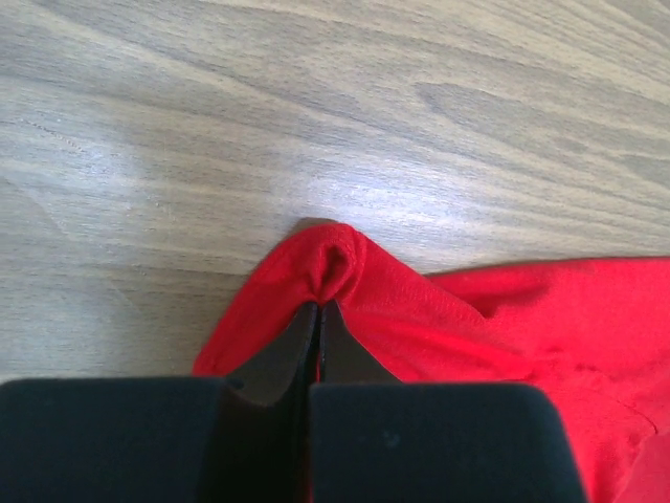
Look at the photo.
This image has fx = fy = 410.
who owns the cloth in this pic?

Can't tell who owns it from a photo.

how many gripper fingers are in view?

There are two gripper fingers in view.

Depth estimate for the red t-shirt at (440, 314), please. Round it.

About 17 cm

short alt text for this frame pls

Gripper pinching red fabric on a wood-grain surface

